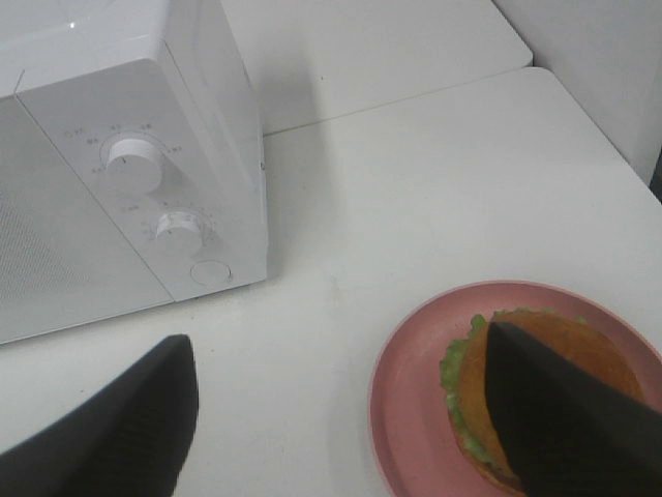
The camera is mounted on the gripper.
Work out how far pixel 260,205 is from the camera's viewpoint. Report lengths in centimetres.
51.3 centimetres
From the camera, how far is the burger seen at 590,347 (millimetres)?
300 millimetres
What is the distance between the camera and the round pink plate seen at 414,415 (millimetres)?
393 millimetres
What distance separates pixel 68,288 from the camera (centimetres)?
45.1 centimetres
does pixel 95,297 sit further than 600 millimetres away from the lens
no
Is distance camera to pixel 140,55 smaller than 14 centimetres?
no
